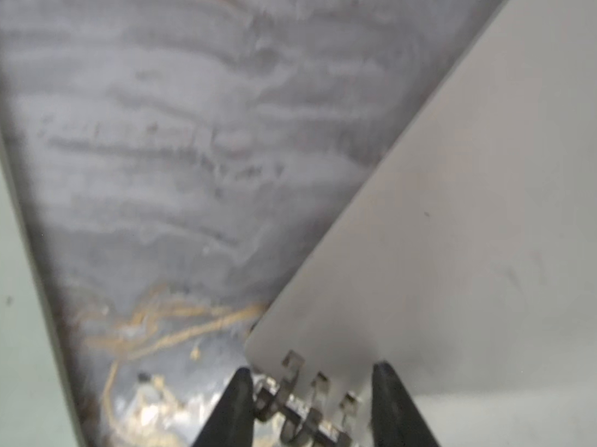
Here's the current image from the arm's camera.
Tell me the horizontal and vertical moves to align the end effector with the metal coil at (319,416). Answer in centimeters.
left by 0.0, then down by 0.8
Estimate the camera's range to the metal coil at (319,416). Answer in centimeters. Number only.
9.7
